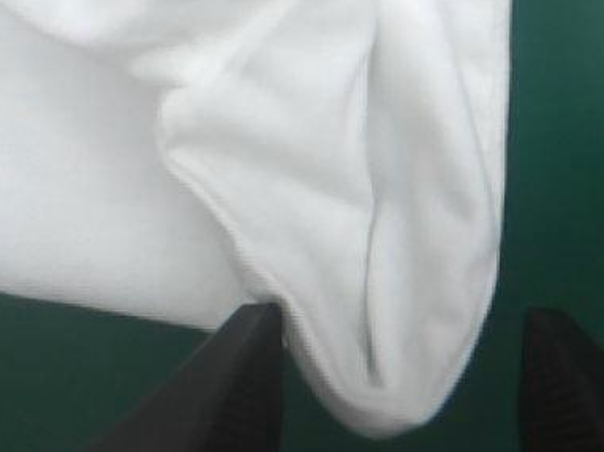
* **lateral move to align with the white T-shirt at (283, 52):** 1.8 cm left
